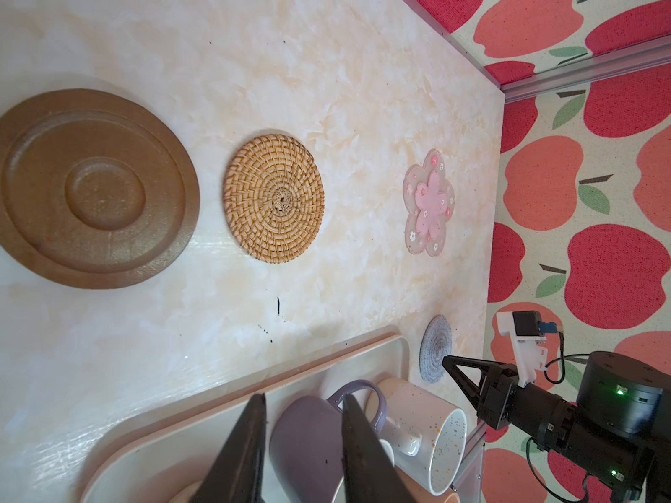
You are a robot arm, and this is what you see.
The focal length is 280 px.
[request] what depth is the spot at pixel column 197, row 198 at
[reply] ~0.192 m
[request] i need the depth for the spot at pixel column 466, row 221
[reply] ~0.563 m
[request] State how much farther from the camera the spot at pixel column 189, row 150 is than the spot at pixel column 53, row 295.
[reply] ~0.047 m
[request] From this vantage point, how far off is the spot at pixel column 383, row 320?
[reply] ~0.397 m
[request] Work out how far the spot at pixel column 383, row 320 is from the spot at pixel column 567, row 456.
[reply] ~0.242 m
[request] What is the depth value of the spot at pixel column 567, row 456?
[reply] ~0.362 m
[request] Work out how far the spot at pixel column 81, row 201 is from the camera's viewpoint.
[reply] ~0.149 m
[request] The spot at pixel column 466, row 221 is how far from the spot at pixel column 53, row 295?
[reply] ~0.587 m
